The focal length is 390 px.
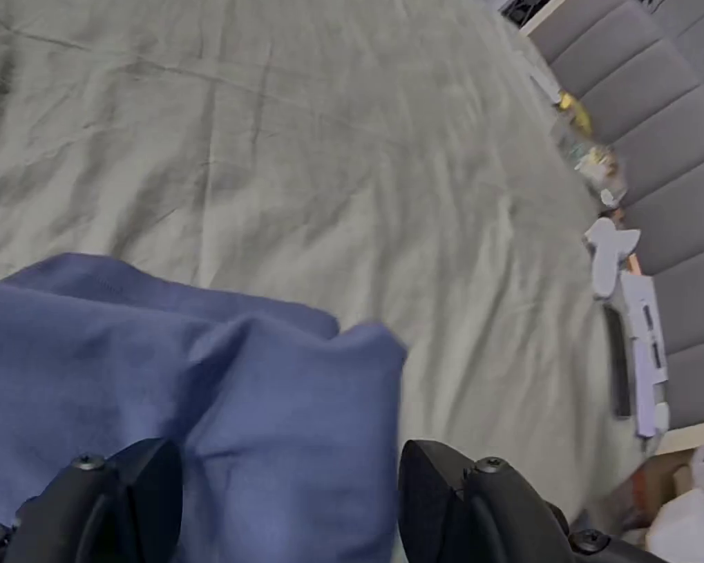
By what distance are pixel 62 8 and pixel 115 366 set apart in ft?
0.898

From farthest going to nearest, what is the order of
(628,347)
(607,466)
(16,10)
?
(628,347) > (607,466) > (16,10)

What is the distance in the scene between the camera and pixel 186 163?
0.215 meters

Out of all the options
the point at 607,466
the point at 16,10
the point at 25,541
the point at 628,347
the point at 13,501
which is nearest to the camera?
the point at 25,541

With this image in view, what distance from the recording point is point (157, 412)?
0.155 m

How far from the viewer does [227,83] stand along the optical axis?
257 mm

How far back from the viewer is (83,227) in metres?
0.167

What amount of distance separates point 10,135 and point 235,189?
0.467 ft

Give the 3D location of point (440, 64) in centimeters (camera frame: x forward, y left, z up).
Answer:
(49.0, -13.2, 29.8)

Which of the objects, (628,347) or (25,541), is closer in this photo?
(25,541)

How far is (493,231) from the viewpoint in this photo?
39.0 cm

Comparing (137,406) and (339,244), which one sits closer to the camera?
(137,406)

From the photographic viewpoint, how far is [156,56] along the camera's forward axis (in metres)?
0.228

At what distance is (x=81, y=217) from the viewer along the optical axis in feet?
0.550

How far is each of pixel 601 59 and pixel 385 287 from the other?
98.5 centimetres

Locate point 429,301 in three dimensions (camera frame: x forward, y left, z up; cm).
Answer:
(29.6, -5.9, -1.5)

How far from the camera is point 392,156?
33.6 cm

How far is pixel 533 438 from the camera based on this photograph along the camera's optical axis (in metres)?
0.321

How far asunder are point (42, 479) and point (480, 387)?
0.964 ft

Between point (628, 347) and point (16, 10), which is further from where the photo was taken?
point (628, 347)

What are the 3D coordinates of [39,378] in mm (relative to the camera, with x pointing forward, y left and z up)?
(129, 133, -44)

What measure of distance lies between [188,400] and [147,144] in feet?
0.494

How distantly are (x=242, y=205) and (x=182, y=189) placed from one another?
0.126ft
